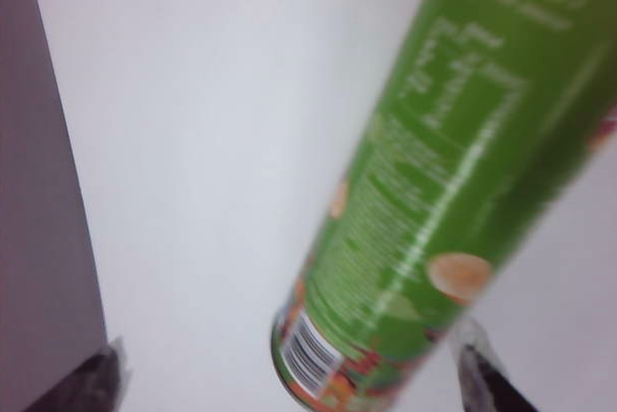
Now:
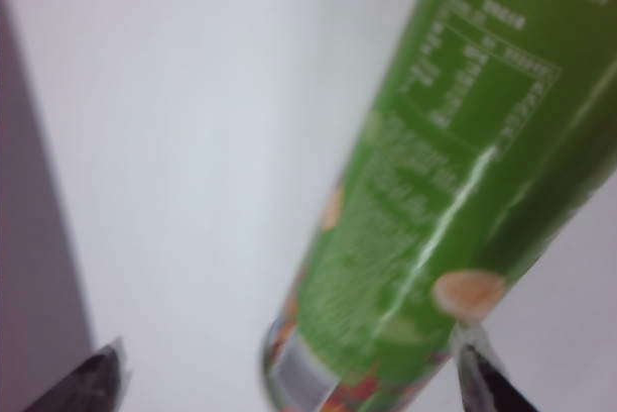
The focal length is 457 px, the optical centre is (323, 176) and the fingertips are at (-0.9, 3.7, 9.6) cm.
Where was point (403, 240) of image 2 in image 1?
[402, 227]
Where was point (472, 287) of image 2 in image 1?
[463, 270]
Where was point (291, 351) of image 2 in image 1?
[300, 330]
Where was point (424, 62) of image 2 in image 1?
[419, 72]
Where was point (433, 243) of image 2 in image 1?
[428, 229]
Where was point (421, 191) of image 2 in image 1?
[417, 183]
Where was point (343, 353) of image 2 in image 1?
[347, 330]
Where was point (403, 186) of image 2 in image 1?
[401, 179]
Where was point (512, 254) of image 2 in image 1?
[498, 242]
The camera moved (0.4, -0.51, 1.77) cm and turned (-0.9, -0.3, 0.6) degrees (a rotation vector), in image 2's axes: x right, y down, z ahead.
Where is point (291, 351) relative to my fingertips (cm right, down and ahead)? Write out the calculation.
In image 1: (300, 330)
Lens distortion: small
With the camera's turn undone = (300, 330) rotated by (0.9, 0.3, -0.6) degrees = (304, 322)
Parallax in y = 322 - 351 = -29 px
Pixels from centre = 322 - 176 = 146 px
Depth = (focal length * move down - pixels from centre * move ahead) / parallax = (457 * (-0.51) - 146 * 1.77) / (-29) = (-233.07 - 258.42) / (-29) = -491.49 / (-29) = 16.9 cm
Right of the camera = (x - centre x) * depth / focal length = (291 - 323) * 16.9 / 457 = -1.2 cm
Down from the camera = (y - centre y) * depth / focal length = (351 - 176) * 16.9 / 457 = 6.5 cm
Offset = (right, down, depth) - fingertips = (-1.2, 6.5, 16.9) - (-0.9, 3.7, 9.6) = (-0.3, 2.8, 7.3) cm
Between the fingers? no
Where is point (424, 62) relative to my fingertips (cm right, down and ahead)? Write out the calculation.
In image 1: (419, 72)
Lens distortion: small
With the camera's turn undone = (419, 72) rotated by (0.9, 0.3, -0.6) degrees = (421, 63)
Parallax in x = 421 - 424 = -3 px, too small to triangulate
Estimated depth: about 11.8 cm
Right of the camera = (x - centre x) * depth / focal length = (424 - 323) * 11.8 / 457 = 2.6 cm
Down from the camera = (y - centre y) * depth / focal length = (62 - 176) * 11.8 / 457 = -2.9 cm
Offset = (right, down, depth) - fingertips = (2.6, -2.9, 11.8) - (-0.9, 3.7, 9.6) = (3.5, -6.6, 2.2) cm
Between the fingers? no
